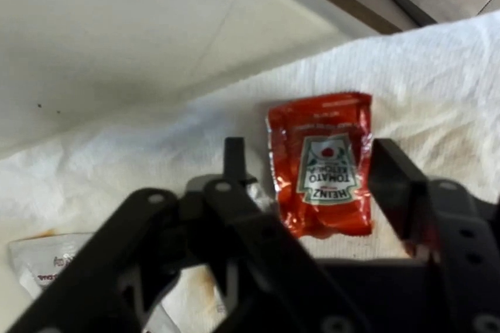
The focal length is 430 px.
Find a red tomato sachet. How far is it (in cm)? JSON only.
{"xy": [319, 126], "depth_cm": 16.3}
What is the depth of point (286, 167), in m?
0.169
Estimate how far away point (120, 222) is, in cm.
10.6
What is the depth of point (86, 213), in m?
0.200
